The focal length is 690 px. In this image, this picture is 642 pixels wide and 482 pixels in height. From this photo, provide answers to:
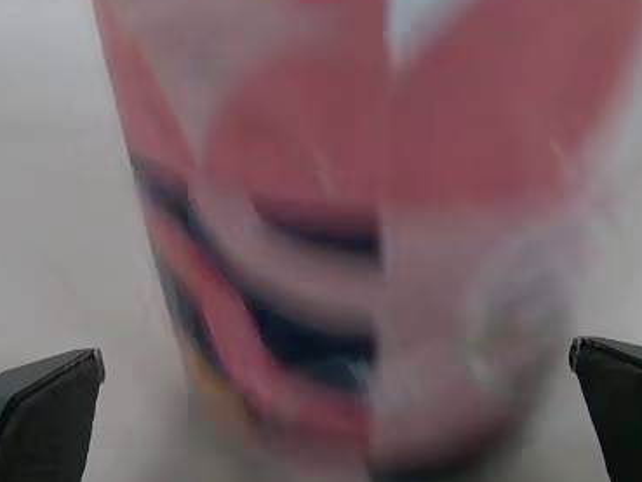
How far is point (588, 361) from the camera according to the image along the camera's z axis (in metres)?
0.092

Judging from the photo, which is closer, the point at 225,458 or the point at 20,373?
the point at 20,373

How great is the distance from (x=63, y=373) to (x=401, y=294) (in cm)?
4.4

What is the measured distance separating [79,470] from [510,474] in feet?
0.209

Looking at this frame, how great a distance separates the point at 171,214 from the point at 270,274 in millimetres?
15

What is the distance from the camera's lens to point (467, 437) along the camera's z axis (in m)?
0.101

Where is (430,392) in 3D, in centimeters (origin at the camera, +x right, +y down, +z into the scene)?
(1.5, 2.0, 9.2)

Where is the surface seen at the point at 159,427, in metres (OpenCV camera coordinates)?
(-0.028, 0.032, 0.114)

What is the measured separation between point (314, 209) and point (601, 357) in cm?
4.4

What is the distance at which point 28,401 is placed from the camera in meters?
0.075

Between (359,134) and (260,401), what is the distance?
0.051m

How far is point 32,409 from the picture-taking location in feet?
0.244

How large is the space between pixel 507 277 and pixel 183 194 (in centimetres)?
4.1

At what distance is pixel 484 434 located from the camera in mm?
102

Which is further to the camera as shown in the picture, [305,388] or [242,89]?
[305,388]

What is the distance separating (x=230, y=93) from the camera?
0.071 m

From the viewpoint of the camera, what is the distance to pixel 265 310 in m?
0.091

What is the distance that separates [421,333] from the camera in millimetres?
87

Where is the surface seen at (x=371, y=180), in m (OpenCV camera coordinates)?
(0.005, -0.006, 0.072)

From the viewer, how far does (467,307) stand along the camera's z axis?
0.280 ft
